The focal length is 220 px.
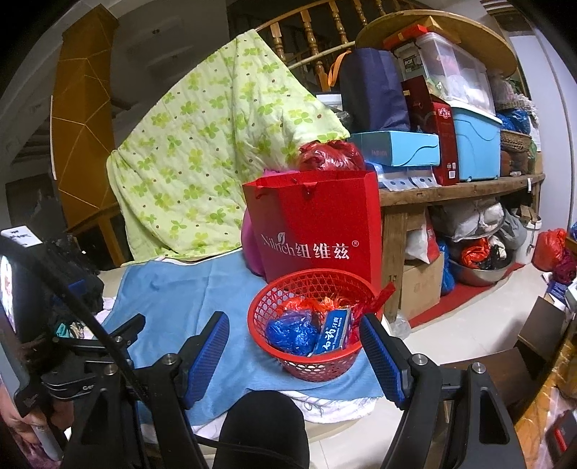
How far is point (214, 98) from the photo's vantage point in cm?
104.1

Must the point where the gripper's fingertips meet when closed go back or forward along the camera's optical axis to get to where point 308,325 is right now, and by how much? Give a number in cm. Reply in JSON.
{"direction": "forward", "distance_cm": 24.3}

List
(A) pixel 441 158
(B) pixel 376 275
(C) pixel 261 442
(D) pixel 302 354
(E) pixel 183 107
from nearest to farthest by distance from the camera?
(C) pixel 261 442
(D) pixel 302 354
(B) pixel 376 275
(A) pixel 441 158
(E) pixel 183 107

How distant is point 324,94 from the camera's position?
116.9cm

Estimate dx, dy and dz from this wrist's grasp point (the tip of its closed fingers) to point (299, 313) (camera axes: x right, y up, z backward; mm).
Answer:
(11, -67, -245)

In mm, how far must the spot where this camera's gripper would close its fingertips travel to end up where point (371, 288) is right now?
312

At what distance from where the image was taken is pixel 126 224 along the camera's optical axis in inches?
45.29

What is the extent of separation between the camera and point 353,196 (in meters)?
0.39

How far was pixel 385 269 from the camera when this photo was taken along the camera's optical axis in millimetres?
724

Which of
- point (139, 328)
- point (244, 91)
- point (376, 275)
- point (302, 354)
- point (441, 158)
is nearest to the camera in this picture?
point (139, 328)

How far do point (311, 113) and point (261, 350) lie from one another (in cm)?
84.5

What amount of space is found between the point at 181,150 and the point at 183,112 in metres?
0.26

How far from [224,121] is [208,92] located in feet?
0.82

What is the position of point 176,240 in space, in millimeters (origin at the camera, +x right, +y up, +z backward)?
(-653, 77, -1121)

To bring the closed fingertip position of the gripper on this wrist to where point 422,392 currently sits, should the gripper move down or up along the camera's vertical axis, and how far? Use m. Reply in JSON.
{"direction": "down", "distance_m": 0.020}

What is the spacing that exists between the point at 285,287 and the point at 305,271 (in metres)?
0.06

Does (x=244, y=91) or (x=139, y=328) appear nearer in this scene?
(x=139, y=328)

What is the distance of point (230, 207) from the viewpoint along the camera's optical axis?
1.23 metres

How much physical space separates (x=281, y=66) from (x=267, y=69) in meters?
0.08

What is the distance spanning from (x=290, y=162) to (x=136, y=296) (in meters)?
0.88

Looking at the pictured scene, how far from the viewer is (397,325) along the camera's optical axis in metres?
0.83

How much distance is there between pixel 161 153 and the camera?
1088 millimetres

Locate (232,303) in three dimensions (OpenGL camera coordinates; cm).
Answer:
(-18.3, -15.3, -64.9)

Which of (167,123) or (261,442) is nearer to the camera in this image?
(261,442)

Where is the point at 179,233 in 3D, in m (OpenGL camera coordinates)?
(-0.639, 0.112, -1.134)

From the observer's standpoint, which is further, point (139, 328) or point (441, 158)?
point (441, 158)

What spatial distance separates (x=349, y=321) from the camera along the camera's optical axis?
1.125 feet
